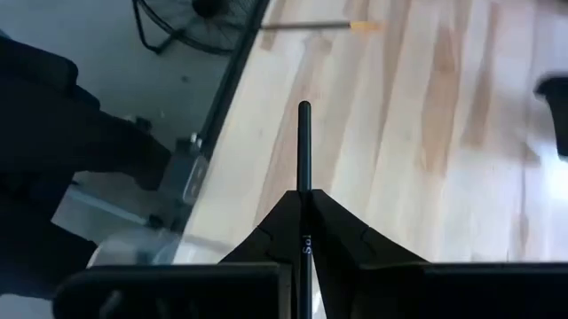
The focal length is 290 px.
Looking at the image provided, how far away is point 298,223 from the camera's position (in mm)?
79

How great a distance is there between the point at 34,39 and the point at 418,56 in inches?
58.60

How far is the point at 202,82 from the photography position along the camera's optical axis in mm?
1204

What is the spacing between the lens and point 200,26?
1114mm

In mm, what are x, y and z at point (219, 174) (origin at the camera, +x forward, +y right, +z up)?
(323, -70, -17)

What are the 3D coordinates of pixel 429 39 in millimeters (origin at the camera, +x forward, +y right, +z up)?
(393, 202, 164)

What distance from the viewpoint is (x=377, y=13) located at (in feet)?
1.293

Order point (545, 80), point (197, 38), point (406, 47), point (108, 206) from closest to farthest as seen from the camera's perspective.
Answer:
point (545, 80) → point (406, 47) → point (108, 206) → point (197, 38)

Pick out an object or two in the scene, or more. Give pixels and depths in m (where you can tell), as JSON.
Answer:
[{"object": "shaft", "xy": [304, 208]}, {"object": "thin black brush", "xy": [304, 159], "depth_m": 0.111}, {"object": "orange-tipped brush", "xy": [321, 26], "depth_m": 0.381}]

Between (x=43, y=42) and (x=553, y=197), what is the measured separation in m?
1.651

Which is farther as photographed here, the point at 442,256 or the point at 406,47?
the point at 406,47

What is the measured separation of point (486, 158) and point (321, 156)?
0.212m

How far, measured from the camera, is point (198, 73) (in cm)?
121.2

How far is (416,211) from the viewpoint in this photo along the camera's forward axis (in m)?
0.335

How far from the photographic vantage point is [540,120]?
380 millimetres

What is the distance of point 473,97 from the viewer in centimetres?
37.9

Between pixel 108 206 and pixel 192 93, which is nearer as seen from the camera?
pixel 108 206

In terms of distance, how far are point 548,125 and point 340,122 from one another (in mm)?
284
